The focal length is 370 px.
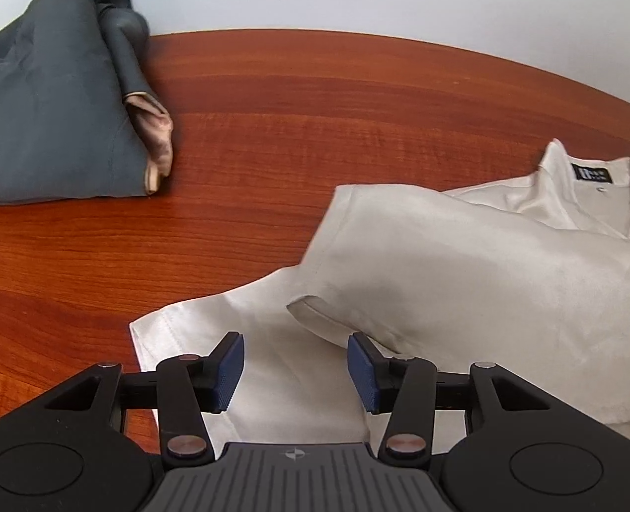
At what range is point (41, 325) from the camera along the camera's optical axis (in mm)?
198

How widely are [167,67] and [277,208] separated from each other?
0.23 m

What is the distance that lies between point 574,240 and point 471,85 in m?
0.20

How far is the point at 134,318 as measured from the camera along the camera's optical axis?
8.11 inches

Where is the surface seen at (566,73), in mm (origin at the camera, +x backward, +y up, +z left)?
(-371, 242, -342)

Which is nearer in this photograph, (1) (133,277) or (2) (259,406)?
(2) (259,406)

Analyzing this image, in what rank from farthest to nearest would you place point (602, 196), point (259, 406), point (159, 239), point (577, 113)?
point (577, 113) → point (602, 196) → point (159, 239) → point (259, 406)

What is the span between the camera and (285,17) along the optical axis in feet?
1.20

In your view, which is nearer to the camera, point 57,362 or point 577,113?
point 57,362

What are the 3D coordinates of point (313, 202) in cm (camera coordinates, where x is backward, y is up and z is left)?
(-25.3, 3.6, 0.1)

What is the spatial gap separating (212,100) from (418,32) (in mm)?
254

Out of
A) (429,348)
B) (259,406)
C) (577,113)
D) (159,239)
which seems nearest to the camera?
(259,406)

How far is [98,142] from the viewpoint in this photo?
208 mm

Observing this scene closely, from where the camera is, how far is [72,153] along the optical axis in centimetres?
20.8

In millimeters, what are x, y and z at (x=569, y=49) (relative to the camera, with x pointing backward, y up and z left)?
(-339, 262, -333)

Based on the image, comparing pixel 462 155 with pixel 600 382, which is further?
pixel 462 155

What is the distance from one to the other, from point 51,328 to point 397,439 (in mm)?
233

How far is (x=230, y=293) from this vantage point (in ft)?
0.70

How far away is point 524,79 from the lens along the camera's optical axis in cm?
35.5

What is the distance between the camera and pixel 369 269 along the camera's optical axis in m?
0.21

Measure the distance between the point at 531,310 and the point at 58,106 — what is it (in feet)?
1.15

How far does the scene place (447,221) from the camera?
0.23 meters

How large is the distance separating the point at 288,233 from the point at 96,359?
0.15m
